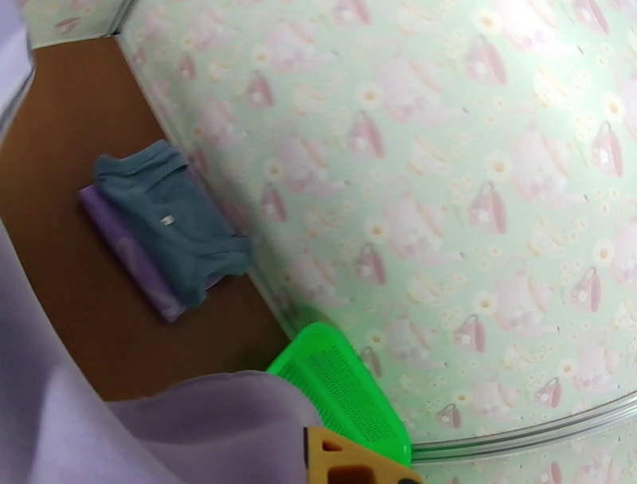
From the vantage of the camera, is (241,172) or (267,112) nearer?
(267,112)

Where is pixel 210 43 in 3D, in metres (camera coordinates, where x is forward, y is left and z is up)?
(0.479, 0.183, 0.395)

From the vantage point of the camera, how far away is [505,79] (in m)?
0.298

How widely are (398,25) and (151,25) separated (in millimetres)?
551

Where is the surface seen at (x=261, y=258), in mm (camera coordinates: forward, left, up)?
(617, 94, 9)

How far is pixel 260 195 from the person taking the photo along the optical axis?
56.3 centimetres

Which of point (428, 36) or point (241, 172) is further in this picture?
point (241, 172)

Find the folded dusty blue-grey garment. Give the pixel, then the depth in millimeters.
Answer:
[172,218], 445 millimeters

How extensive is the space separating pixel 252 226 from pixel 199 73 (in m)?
0.314

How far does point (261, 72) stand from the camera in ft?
1.511

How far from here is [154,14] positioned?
19.84 inches

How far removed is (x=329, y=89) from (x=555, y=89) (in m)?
0.310

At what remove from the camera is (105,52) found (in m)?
0.466

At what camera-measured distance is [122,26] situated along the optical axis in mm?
508

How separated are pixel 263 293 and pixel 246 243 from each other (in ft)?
0.339

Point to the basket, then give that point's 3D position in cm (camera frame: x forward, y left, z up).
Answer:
(349, 394), at (59.3, -7.1, -24.6)

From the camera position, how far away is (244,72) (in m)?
0.475

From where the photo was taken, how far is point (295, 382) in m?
0.561

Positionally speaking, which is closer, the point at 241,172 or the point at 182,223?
the point at 182,223
